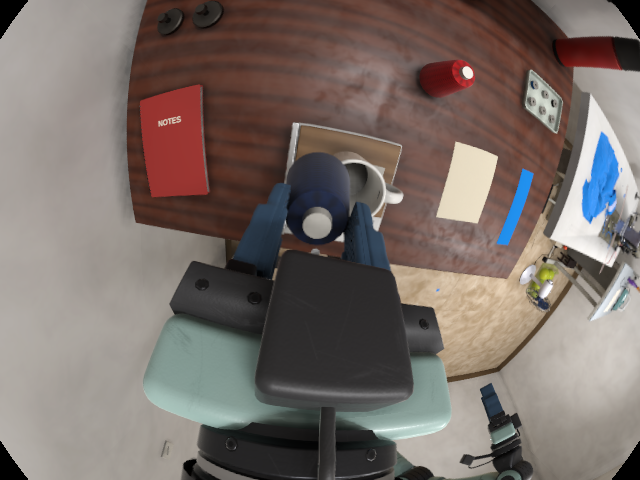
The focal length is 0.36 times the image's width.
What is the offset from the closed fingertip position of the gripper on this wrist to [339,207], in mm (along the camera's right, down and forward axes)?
(13, 0, -11)

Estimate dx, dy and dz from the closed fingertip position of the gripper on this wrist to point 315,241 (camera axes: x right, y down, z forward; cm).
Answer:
(-0.2, 2.2, 0.2)

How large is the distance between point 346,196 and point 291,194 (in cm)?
3.9

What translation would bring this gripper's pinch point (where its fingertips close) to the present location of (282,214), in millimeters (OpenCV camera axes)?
(-19, 8, -37)

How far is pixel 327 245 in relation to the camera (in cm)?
46.1

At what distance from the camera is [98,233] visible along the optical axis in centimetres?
33.1

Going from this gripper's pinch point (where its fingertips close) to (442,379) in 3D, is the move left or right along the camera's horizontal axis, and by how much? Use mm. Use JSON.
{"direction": "right", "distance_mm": 41}

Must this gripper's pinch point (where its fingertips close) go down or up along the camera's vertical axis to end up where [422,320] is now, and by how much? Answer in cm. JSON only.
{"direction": "down", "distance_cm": 5.1}

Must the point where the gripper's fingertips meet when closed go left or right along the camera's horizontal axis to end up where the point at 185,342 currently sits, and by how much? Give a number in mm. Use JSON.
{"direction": "left", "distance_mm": 35}

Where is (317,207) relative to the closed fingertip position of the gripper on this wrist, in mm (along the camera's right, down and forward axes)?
(-1, 1, -13)

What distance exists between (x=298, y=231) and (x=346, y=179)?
0.227ft

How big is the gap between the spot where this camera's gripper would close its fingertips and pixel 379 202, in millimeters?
137

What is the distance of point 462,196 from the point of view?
401 mm

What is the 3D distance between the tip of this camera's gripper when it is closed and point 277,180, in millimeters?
264

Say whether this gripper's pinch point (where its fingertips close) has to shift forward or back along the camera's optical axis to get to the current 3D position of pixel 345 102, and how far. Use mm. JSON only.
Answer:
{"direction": "forward", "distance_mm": 170}

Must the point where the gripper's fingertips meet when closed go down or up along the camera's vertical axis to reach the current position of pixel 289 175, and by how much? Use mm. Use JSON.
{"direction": "up", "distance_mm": 37}

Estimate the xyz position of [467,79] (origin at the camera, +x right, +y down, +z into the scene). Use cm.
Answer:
(20.1, -21.9, 20.9)

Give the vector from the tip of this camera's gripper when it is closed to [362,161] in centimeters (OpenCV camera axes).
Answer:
(4.8, -6.7, 8.5)

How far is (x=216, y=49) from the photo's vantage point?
0.881ft

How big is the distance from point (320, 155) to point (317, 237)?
0.093 metres
